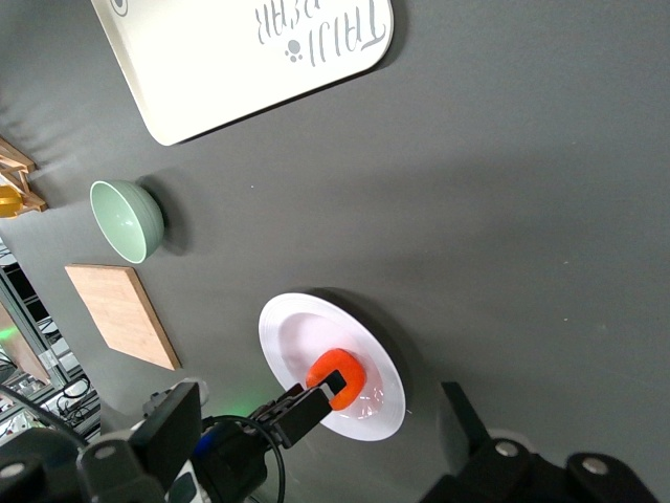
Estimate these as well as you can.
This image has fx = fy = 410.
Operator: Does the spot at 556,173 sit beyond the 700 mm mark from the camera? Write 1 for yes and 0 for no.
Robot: 0
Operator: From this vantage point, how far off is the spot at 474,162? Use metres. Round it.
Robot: About 0.32 m
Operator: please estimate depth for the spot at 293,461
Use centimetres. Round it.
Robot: About 75 cm
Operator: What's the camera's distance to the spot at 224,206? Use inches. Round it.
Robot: About 21 in
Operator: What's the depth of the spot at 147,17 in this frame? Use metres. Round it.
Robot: About 0.46 m
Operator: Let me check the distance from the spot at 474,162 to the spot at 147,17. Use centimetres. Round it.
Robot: About 41 cm
